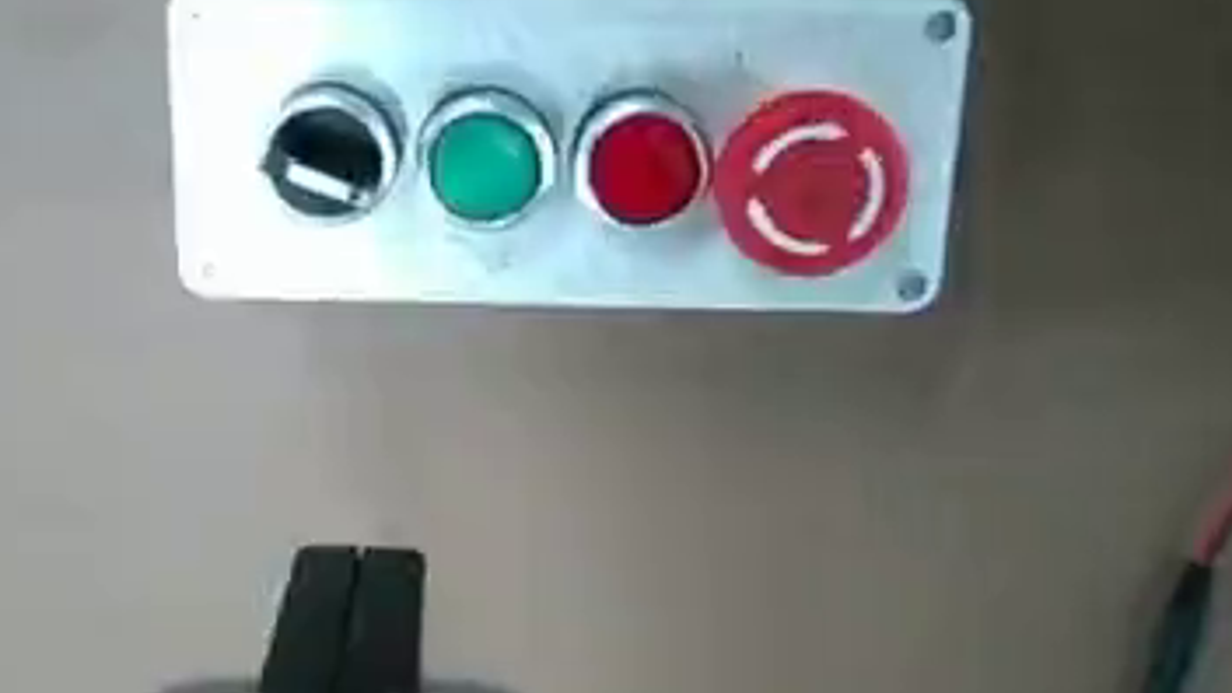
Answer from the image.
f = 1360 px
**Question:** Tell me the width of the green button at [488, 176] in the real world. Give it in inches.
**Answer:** approx. 0.9 in

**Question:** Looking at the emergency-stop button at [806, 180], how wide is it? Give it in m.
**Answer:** approx. 0.039 m

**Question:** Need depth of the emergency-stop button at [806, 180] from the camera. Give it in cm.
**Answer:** approx. 27.3 cm

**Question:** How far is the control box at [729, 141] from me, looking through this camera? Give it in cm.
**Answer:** approx. 27.4 cm

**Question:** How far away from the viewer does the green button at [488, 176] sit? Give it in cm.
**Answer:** approx. 28.5 cm

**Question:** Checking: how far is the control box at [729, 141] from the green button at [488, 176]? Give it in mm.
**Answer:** approx. 50 mm

